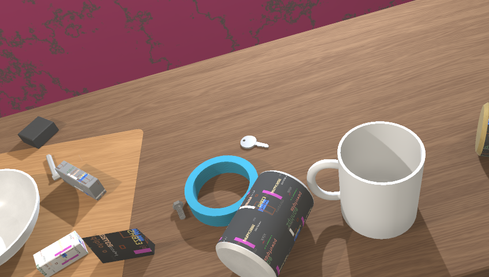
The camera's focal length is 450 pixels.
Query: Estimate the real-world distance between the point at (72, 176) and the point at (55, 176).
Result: 5.9 cm.
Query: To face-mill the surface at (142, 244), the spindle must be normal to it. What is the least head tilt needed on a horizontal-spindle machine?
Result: 0 degrees.
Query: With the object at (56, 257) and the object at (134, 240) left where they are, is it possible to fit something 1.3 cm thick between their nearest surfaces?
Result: Yes.
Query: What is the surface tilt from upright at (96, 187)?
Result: 0 degrees.
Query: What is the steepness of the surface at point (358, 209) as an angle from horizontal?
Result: 90 degrees.
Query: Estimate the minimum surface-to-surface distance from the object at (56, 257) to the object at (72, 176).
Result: 6.3 cm.
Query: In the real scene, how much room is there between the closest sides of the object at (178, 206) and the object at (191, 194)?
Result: 0.7 cm.
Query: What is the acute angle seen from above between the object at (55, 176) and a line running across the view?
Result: 59 degrees.
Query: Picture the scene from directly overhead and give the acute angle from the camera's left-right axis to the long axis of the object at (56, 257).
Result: 32 degrees.
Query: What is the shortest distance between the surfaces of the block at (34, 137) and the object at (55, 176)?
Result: 3.3 cm.
